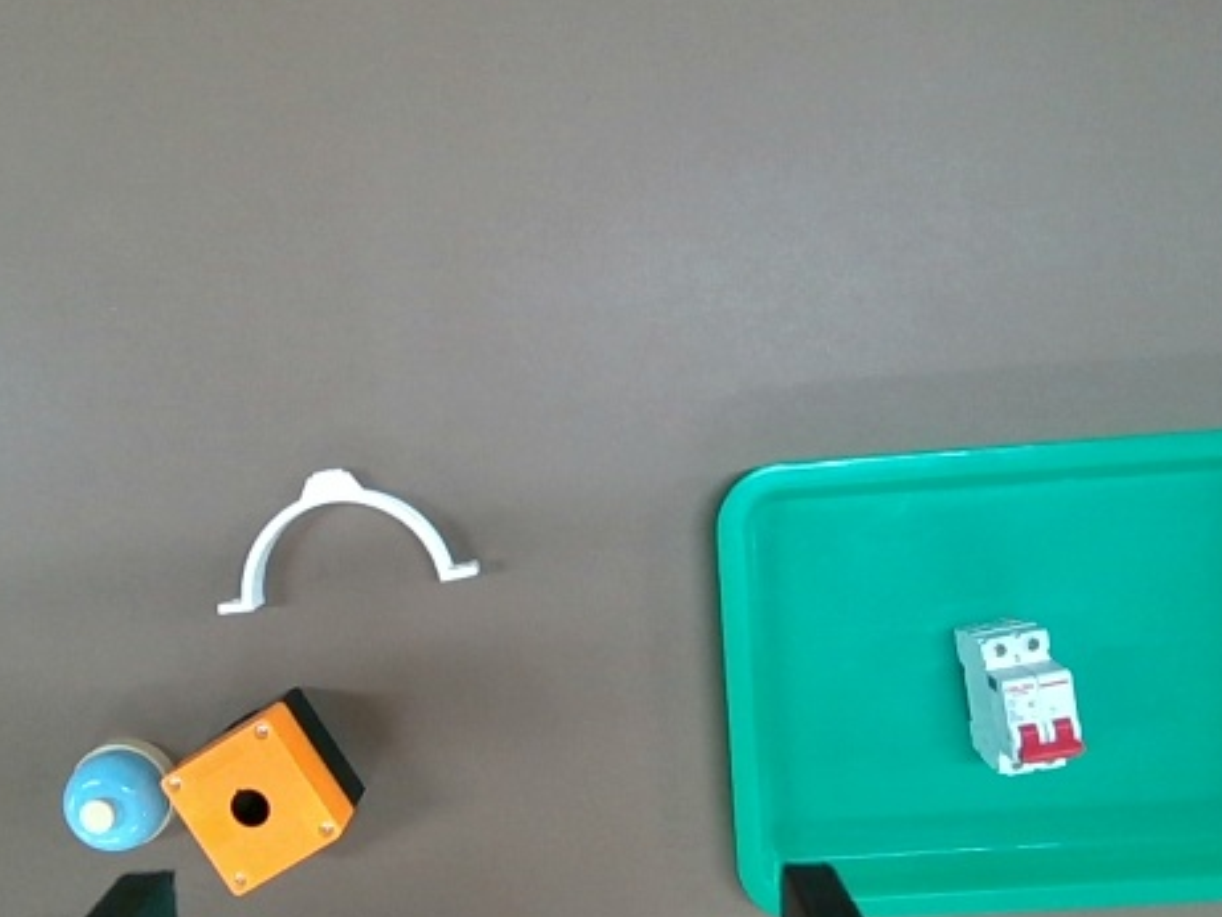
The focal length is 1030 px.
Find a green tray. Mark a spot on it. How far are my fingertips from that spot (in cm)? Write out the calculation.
Where the fingertips would meet: pixel (479, 886), depth ≈ 16.4 cm
Green tray: pixel (1172, 560), depth ≈ 57.5 cm
Ahead = object depth - fingertip depth = 57.5 - 16.4 = 41.1 cm
Right of the fingertips ≈ 36.4 cm
Down from the fingertips ≈ -3.3 cm
Total distance = √(ahead² + right² + down²) = √(41.1² + 36.4² + (-3.3)²) = 55.0 cm
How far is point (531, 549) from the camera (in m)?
0.59
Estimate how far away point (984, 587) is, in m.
0.58
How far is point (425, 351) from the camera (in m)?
0.58
